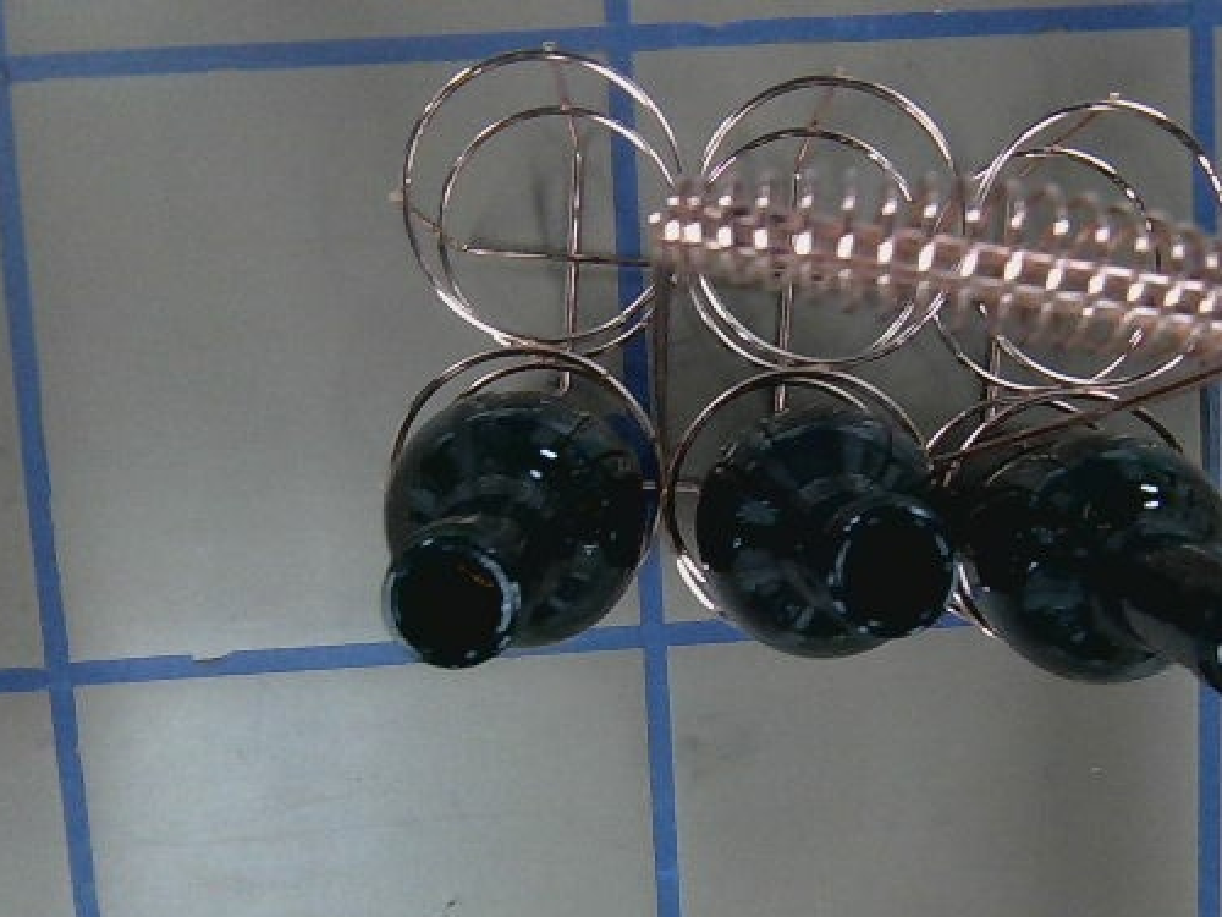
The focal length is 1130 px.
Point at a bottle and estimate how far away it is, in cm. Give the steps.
Position in the image: (1093, 539)
Edge pixels: (1126, 678), (1160, 445)
Size in the image = sqrt((1160 - 1126)^2 + (678 - 445)^2) = 235 px
True size ≈ 6.4 cm
Distance = focal length * true size / size in the image = 1130 * 6.4 / 235 = 30.8 cm
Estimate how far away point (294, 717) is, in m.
0.468
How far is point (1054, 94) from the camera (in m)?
0.453
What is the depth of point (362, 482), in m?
0.459
